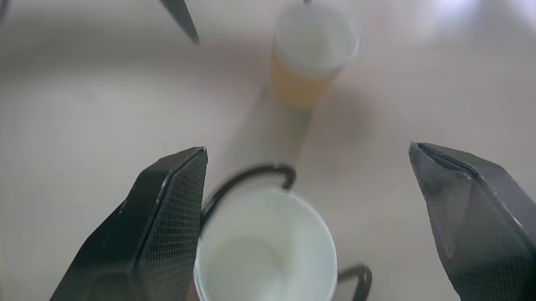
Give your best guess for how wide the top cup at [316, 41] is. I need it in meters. about 0.065 meters
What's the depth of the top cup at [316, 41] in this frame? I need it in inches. about 12.5 inches
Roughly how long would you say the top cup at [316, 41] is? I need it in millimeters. about 99 millimeters
